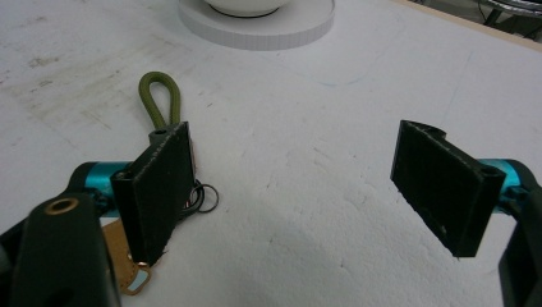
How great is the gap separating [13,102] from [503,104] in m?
0.37

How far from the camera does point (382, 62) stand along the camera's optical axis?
255 millimetres

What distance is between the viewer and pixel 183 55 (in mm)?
240

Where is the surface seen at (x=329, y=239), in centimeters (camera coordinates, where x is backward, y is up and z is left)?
(-14.6, -4.6, -3.1)

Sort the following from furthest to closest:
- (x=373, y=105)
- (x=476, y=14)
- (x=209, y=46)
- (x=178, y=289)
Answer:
(x=476, y=14), (x=209, y=46), (x=373, y=105), (x=178, y=289)

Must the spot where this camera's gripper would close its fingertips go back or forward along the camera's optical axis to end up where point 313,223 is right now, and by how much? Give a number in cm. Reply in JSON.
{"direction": "forward", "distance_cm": 3.9}

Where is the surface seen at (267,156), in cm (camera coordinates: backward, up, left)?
(-17.8, -0.2, 0.2)

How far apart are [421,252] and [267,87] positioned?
0.15 m

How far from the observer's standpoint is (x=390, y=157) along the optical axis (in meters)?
0.18

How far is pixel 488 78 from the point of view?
0.25 m

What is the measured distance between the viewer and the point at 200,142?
18.1 cm

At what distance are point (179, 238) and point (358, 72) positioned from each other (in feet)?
0.64

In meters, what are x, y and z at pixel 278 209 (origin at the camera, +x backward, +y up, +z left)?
(-0.155, -0.031, -0.004)

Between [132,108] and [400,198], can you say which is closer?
[400,198]

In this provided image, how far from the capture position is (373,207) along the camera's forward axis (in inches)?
6.28

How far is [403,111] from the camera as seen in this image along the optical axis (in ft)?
0.70

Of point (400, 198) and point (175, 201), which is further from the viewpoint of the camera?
point (400, 198)

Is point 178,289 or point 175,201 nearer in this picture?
point 175,201

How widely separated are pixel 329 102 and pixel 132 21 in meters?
0.21

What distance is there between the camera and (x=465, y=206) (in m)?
0.08

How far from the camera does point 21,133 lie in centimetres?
17.6

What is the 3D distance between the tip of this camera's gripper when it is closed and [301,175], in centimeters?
5.9

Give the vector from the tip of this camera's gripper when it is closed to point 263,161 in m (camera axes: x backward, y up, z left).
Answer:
(-0.063, 0.001, 0.013)

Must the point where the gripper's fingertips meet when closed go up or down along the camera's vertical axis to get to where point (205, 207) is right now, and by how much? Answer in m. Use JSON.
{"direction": "down", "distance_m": 0.024}

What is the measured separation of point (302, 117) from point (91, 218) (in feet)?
0.53

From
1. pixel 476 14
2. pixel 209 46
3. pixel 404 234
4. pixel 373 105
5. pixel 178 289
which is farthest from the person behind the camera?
pixel 476 14

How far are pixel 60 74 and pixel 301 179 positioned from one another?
20.3 cm
